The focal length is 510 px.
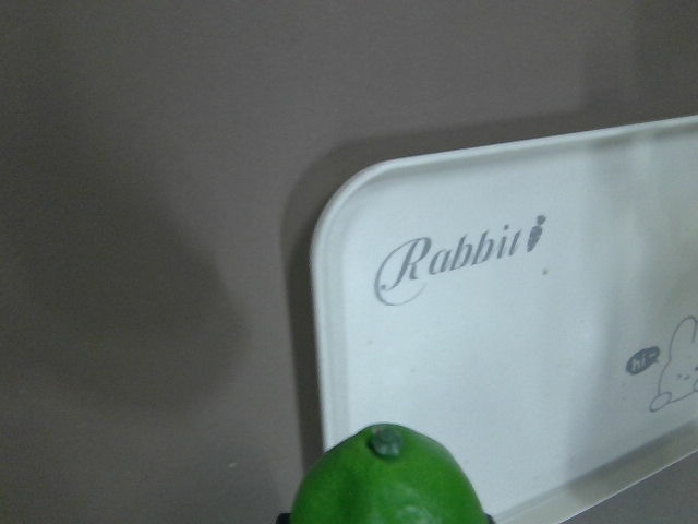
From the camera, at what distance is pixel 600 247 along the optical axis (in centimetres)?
25.7

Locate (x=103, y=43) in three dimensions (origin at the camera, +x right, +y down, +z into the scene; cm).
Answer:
(-7.2, -6.5, 14.8)

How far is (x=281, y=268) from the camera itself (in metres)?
0.19

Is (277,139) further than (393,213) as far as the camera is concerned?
No

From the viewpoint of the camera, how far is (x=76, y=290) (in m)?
0.16

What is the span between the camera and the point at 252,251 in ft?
0.61

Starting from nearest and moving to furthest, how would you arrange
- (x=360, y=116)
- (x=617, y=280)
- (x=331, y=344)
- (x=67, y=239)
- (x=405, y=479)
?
(x=405, y=479) → (x=67, y=239) → (x=360, y=116) → (x=331, y=344) → (x=617, y=280)

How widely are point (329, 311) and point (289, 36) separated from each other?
0.332 feet

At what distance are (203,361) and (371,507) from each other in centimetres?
9.9

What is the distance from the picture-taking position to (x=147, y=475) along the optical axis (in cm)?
19.4

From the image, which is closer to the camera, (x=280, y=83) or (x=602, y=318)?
(x=280, y=83)

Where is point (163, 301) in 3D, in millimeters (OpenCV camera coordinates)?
(-65, 13, 177)

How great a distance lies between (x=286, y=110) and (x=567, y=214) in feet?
0.47

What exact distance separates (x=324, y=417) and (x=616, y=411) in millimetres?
202

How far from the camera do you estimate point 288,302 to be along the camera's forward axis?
0.646 feet

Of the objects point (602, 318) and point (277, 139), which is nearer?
point (277, 139)

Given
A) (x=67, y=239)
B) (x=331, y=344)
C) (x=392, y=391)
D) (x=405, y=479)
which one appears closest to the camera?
(x=405, y=479)

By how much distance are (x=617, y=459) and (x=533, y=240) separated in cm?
18.2

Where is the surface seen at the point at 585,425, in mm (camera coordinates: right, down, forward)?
(138, 94, 298)

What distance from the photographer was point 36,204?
153mm

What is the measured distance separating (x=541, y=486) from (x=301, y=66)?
0.27 metres

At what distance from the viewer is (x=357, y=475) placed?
0.390 feet

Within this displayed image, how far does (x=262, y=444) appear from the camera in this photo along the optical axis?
8.31 inches
